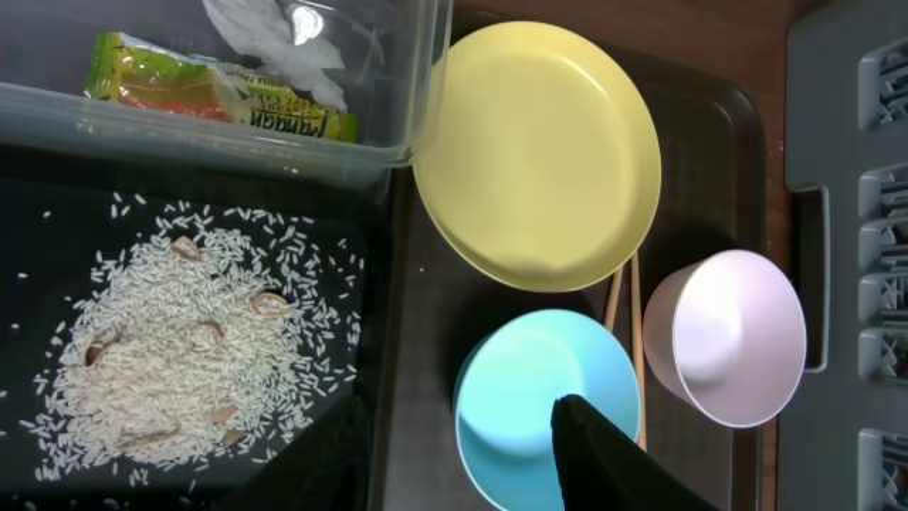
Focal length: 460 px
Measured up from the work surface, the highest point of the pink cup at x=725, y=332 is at 0.05 meters.
